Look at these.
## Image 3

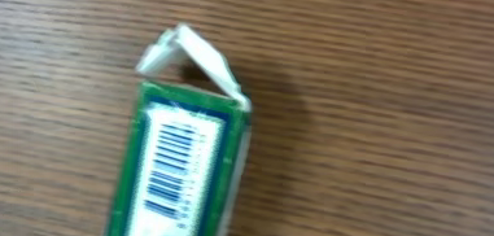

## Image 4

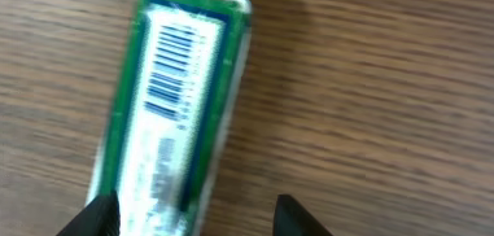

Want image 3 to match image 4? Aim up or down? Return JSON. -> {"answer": "down"}
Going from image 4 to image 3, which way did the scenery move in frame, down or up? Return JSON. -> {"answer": "down"}
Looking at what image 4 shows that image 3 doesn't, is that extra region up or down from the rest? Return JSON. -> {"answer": "down"}
